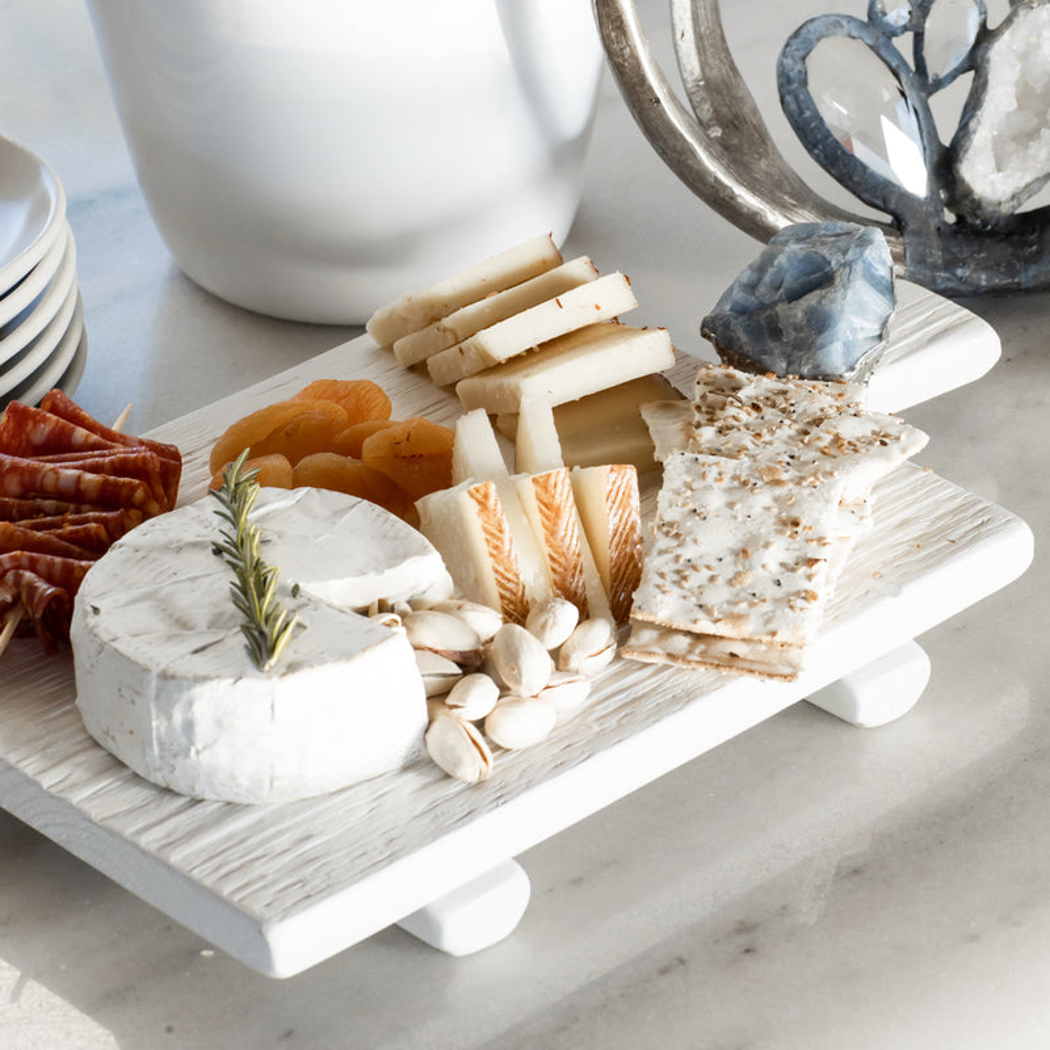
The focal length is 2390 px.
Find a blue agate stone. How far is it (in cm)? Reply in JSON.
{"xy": [809, 305], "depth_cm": 82.8}
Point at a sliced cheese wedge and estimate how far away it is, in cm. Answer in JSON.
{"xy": [534, 328], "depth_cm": 84.7}
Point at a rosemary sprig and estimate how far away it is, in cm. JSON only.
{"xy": [251, 567], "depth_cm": 68.4}
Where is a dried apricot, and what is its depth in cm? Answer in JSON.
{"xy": [257, 428], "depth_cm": 82.2}
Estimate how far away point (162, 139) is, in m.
0.946
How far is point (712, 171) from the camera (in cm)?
95.7
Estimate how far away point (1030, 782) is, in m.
0.750
